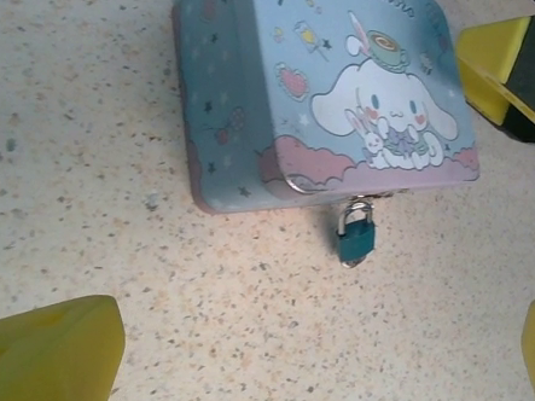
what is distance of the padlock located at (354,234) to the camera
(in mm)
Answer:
284 mm
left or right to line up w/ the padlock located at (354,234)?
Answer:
right
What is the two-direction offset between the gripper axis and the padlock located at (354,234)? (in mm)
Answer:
19 mm to the right, 102 mm down
